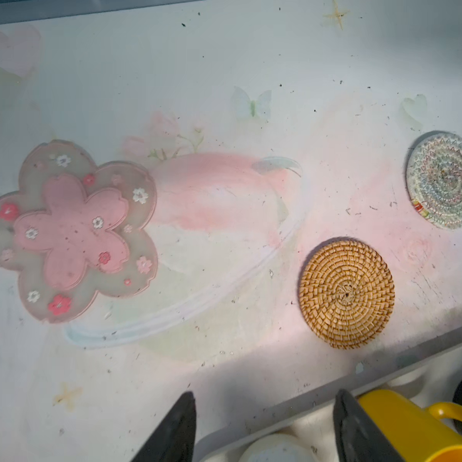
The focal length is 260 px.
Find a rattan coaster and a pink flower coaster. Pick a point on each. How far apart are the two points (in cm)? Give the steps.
Rattan coaster: at (346, 284), depth ≈ 27.8 cm
Pink flower coaster: at (61, 231), depth ≈ 23.9 cm
Offset in the image plane ≈ 28.0 cm
Depth offset = 27.8 - 23.9 = 3.9 cm
Distance = √(offset in the image plane² + depth offset²) = √(28.0² + 3.9²) = 28.3 cm
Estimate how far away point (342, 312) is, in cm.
27.6
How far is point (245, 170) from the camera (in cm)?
26.9
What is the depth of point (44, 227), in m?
0.237
